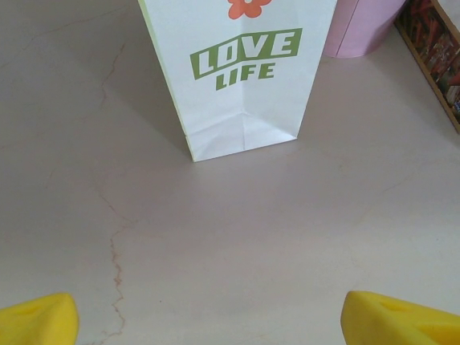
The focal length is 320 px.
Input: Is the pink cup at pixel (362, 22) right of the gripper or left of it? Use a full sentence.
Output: Horizontally, the pink cup at pixel (362, 22) is offset from the gripper to the right.
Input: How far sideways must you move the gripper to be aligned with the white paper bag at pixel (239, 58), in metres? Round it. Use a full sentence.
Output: Laterally, the white paper bag at pixel (239, 58) lies away from the gripper tips by 0.02 m right.
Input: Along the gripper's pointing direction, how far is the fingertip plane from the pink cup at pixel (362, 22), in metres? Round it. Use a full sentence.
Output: The axial distance from the jaws to the pink cup at pixel (362, 22) is 0.29 m.
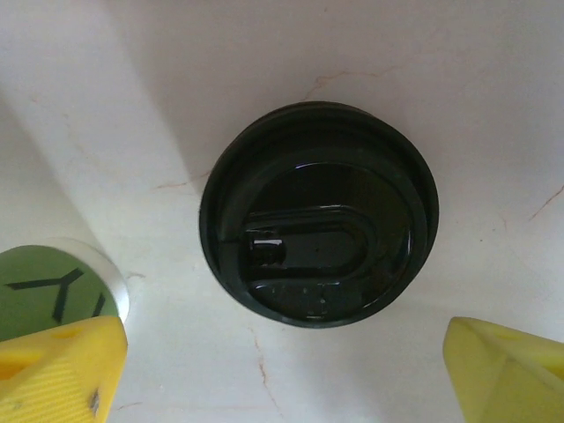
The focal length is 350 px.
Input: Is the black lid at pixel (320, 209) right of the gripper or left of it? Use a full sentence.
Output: Horizontally, the black lid at pixel (320, 209) is offset from the gripper to the right.
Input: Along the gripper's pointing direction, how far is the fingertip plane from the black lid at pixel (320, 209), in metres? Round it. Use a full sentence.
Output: The axial distance from the jaws to the black lid at pixel (320, 209) is 0.03 m.
